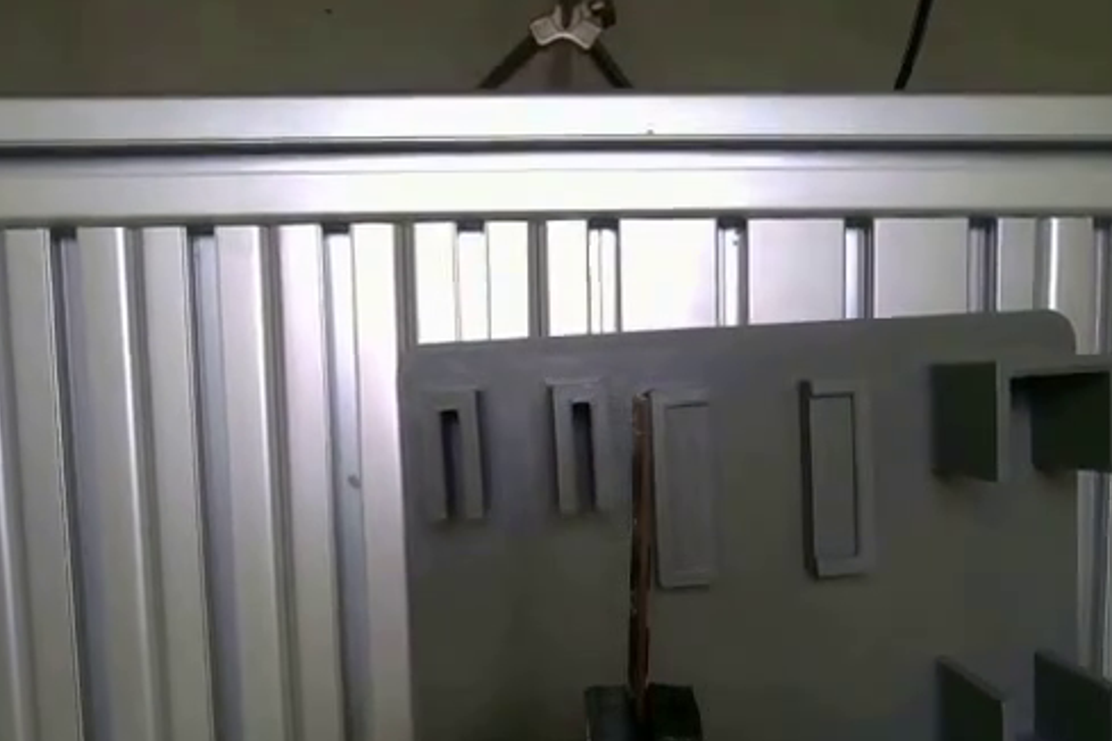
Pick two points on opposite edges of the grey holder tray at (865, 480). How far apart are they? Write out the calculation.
Physical size ≈ 20.7 cm
Edge pixels: (411, 567), (1075, 563)
Apparent size = √((1075 − 411)² + (567 − 563)²) = 664 px
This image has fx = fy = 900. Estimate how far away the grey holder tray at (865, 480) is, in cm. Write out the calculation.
Depth = focal length × physical size ÷ apparent size = 900 × 20.7 ÷ 664 = 28.1 cm
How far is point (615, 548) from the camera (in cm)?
27.0
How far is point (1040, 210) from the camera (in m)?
0.278
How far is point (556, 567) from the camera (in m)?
0.270
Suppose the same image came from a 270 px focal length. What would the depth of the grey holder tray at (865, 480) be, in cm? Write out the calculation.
Depth = focal length × physical size ÷ apparent size = 270 × 20.7 ÷ 664 = 8.4 cm
